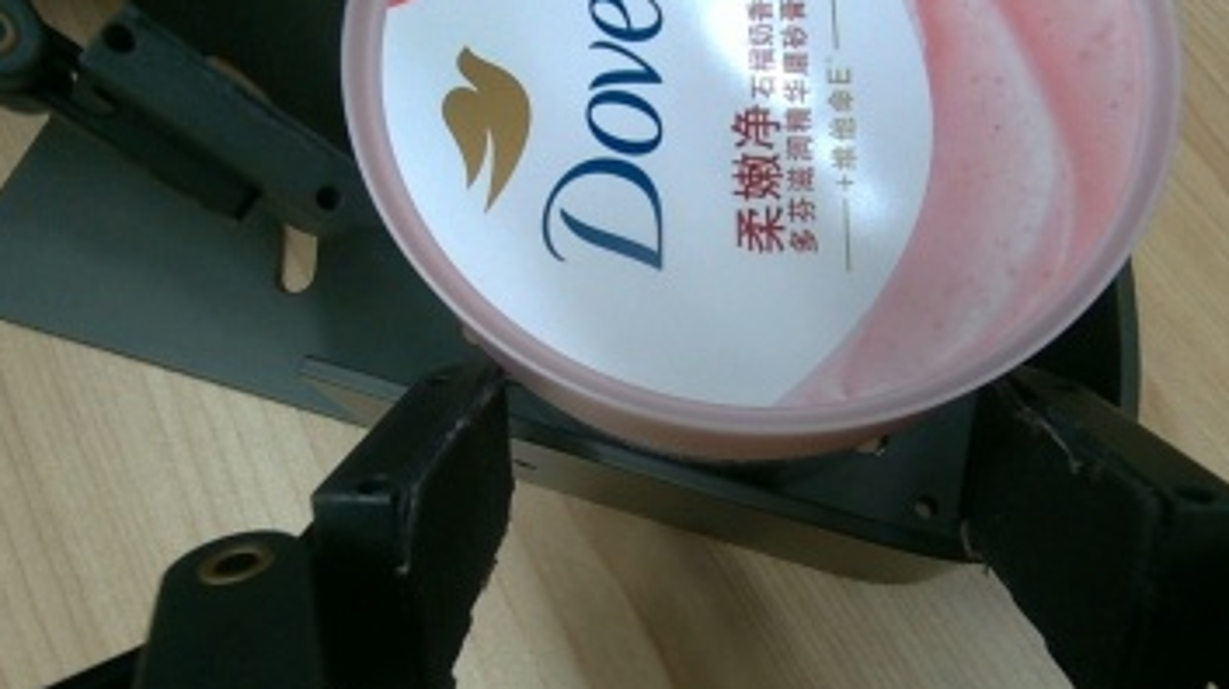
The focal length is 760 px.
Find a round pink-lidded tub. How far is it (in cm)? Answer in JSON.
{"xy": [764, 193], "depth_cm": 7.1}
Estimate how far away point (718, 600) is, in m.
0.140
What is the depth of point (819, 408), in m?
0.067
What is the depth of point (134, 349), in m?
0.152
